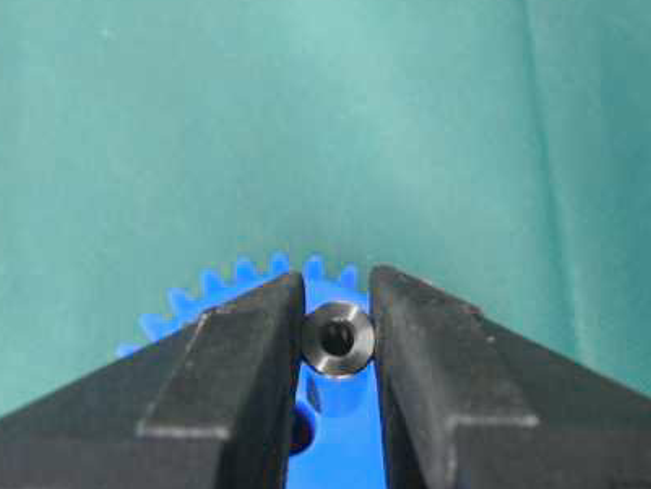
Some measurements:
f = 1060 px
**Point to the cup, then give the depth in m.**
This photo doesn't show any cup.

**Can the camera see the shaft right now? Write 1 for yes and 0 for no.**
1

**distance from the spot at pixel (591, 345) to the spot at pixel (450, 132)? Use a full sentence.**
Going straight from the spot at pixel (591, 345) to the spot at pixel (450, 132) covers 0.074 meters.

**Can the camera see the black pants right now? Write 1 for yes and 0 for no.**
0

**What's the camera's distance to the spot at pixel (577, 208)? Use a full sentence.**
The scene depth at the spot at pixel (577, 208) is 0.305 meters.

